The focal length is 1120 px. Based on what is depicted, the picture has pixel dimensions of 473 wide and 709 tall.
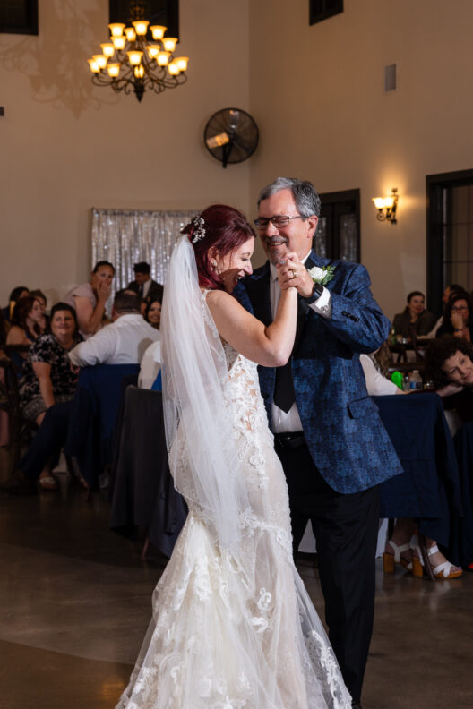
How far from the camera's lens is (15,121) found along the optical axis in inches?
549

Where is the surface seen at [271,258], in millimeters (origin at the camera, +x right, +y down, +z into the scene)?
(96, -262, 3036)

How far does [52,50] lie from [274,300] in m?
11.6

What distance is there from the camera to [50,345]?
7708 millimetres

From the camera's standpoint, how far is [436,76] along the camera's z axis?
10684 mm

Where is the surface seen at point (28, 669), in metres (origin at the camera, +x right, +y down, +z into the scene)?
(-0.75, 1.13, 4.02)

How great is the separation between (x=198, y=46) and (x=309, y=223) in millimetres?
12086

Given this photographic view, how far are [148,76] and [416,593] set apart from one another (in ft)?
31.9

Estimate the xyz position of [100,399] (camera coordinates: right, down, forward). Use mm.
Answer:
(-841, 280, 6944)

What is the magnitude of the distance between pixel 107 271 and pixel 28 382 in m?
3.68

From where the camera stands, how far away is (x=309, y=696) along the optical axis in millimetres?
3210

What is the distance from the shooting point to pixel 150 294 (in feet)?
28.9

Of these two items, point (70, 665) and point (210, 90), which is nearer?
point (70, 665)

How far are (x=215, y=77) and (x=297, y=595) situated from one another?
12.2 meters

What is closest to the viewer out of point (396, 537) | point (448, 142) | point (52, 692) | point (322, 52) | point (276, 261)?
point (276, 261)

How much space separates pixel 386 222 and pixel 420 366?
5.54m

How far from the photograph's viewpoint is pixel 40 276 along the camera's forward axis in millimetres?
14088

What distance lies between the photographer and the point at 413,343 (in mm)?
9084

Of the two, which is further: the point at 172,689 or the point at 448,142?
the point at 448,142

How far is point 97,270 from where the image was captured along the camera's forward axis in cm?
1166

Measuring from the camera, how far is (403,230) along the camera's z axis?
1143cm

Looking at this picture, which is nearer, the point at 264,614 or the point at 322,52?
the point at 264,614

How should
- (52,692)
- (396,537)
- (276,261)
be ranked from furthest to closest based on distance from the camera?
(396,537) → (52,692) → (276,261)
